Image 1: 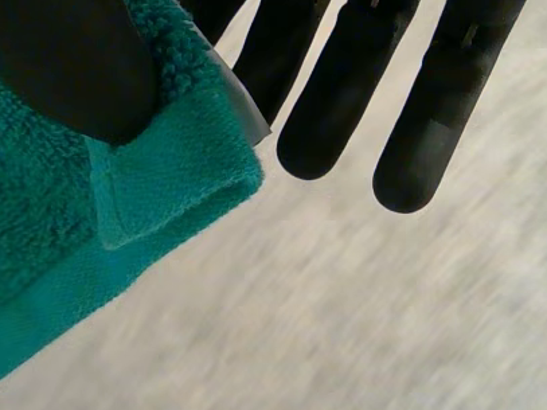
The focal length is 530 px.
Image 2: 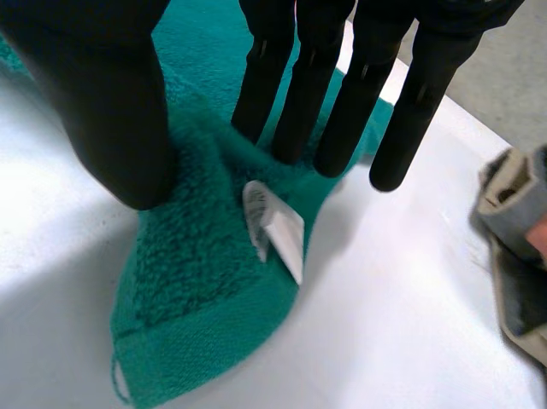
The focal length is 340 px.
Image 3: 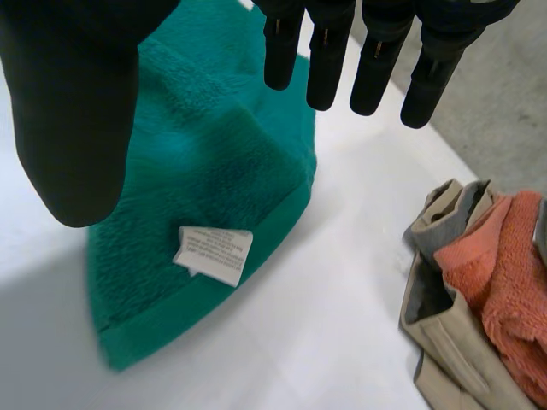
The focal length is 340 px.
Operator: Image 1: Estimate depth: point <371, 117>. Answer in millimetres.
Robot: 601
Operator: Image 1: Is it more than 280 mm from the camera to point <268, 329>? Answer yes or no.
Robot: yes
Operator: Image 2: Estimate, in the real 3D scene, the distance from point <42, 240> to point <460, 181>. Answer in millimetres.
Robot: 311
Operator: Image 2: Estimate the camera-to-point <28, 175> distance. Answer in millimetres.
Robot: 127
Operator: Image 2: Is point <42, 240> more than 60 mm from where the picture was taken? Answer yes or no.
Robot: yes
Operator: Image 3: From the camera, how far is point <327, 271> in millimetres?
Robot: 238
